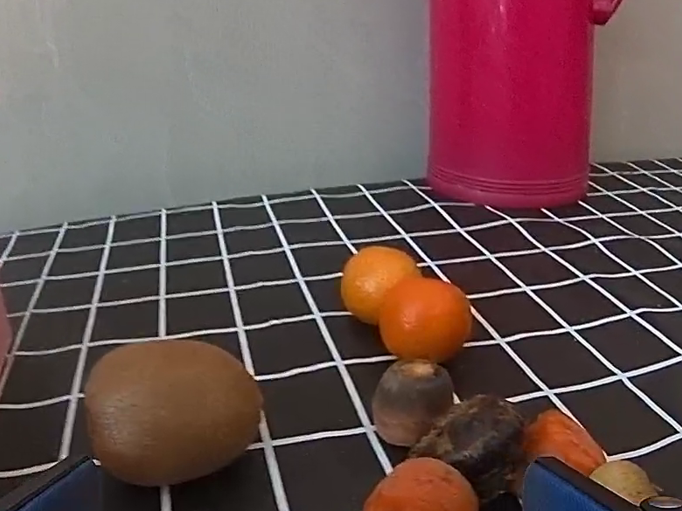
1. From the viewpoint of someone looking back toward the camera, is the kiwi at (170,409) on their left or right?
right
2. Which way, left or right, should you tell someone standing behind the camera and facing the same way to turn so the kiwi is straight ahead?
left
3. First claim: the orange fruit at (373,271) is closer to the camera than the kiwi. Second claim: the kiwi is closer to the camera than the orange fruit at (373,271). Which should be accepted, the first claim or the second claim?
the second claim
